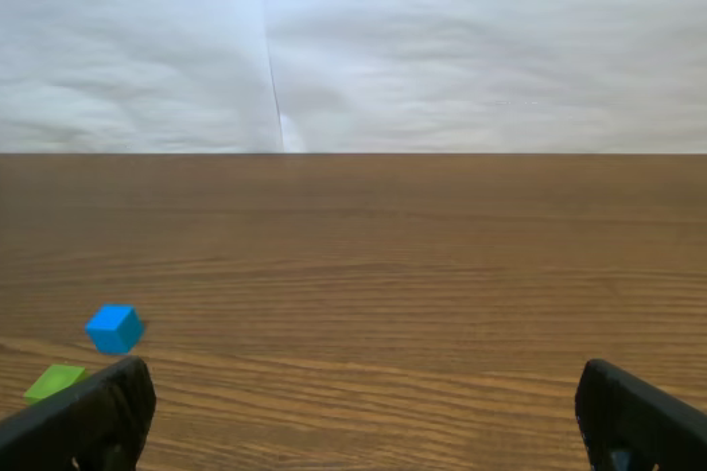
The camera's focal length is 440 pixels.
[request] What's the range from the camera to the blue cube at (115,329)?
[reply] 331 mm.
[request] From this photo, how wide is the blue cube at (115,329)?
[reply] Around 39 mm across.
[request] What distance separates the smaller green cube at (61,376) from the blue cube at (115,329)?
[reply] That's roughly 50 mm.
